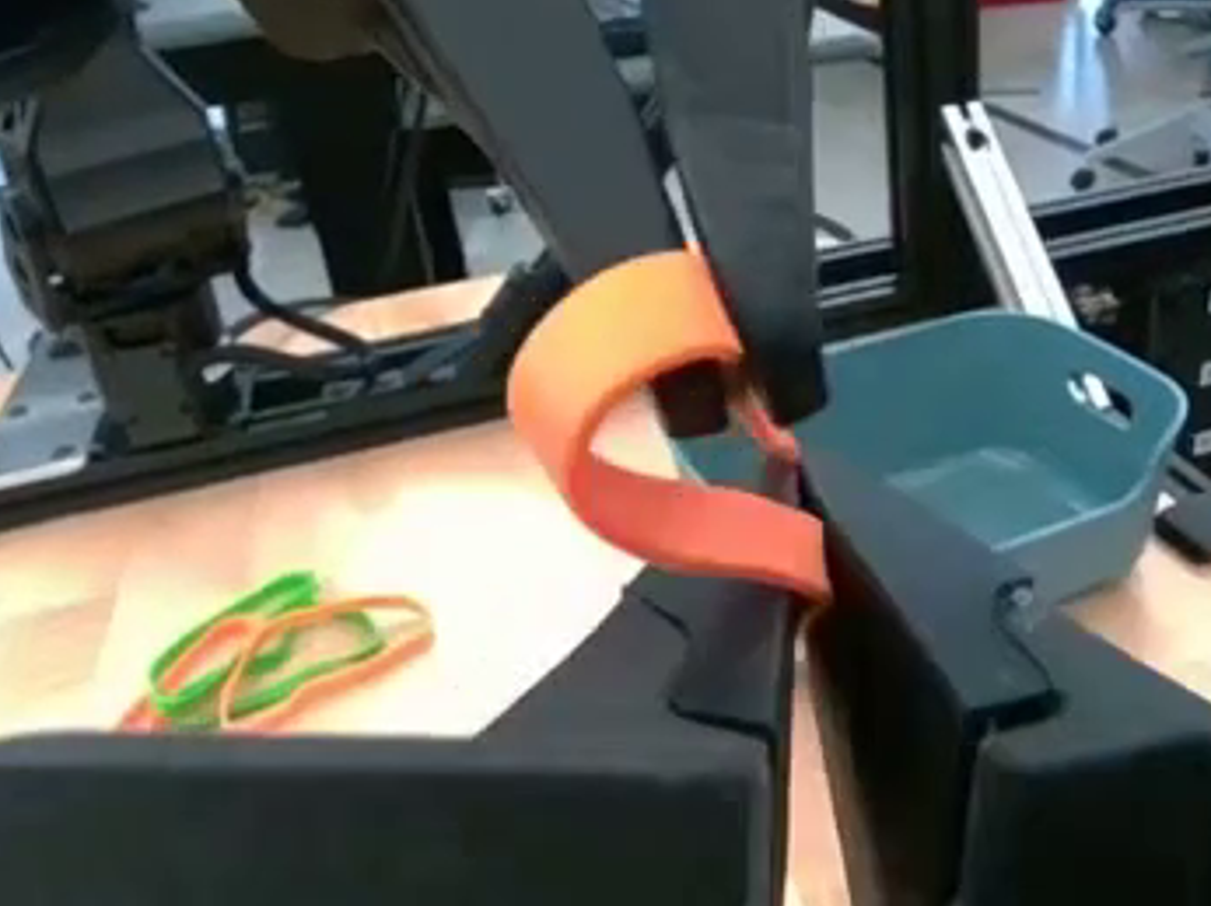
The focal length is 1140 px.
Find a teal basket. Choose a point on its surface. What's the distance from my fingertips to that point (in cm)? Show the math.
Where the fingertips would meet: pixel (797, 520), depth ≈ 11.0 cm
Teal basket: pixel (957, 414), depth ≈ 42.7 cm
Forward = object depth − fingertip depth = 42.7 − 11.0 = 31.7 cm
Right of the fingertips ≈ 9.0 cm
Down from the fingertips ≈ 1.6 cm
Total distance = √(forward² + right² + down²) = √(31.7² + 9.0² + 1.6²) = 33.0 cm
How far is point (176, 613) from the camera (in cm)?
40.2
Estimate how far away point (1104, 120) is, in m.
3.184
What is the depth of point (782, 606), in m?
0.075
